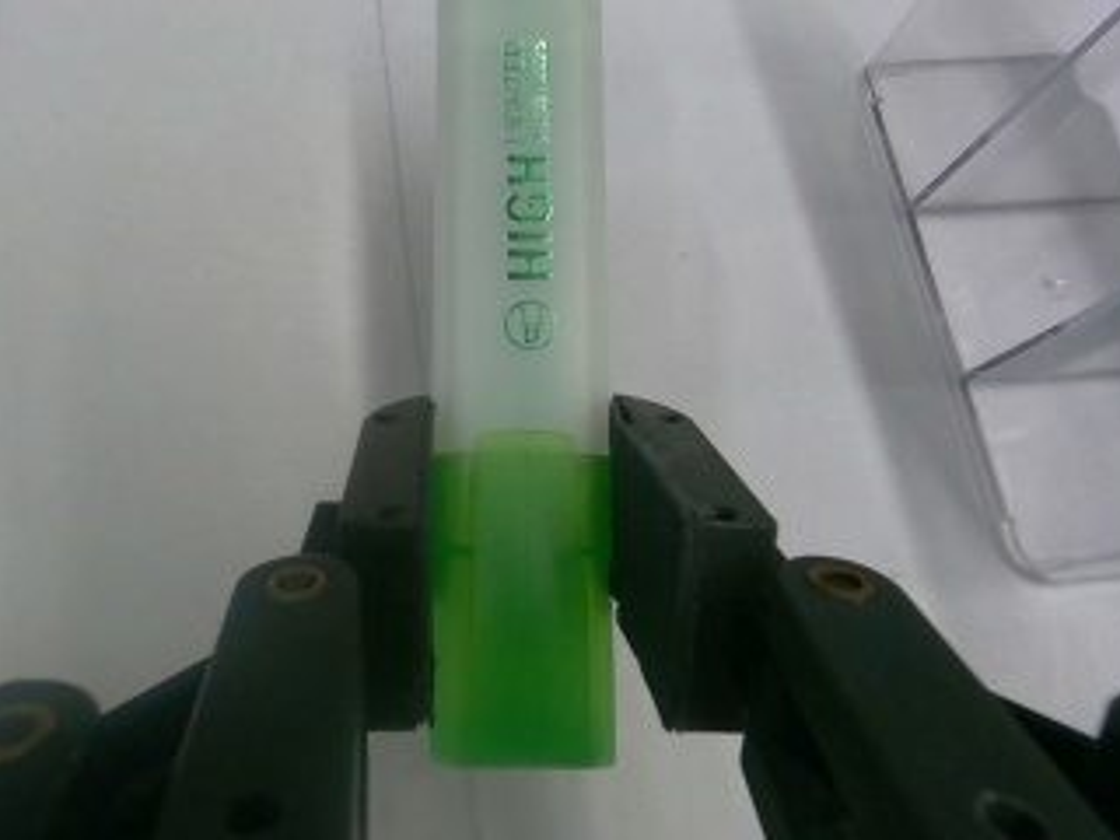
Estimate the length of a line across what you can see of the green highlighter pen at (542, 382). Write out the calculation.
Physical size ≈ 2.0 cm
Opposite edges: (436, 384), (607, 381)
Apparent size = sqrt((607 - 436)^2 + (384 - 381)^2) = 171 px
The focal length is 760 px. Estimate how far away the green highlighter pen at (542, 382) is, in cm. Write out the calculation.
Depth = focal length * physical size / apparent size = 760 * 2.0 / 171 = 8.9 cm
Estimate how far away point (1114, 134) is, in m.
0.181
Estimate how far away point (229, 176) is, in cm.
17.1
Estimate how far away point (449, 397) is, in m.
0.088
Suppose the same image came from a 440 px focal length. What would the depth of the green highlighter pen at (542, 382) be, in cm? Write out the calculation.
Depth = focal length * physical size / apparent size = 440 * 2.0 / 171 = 5.1 cm
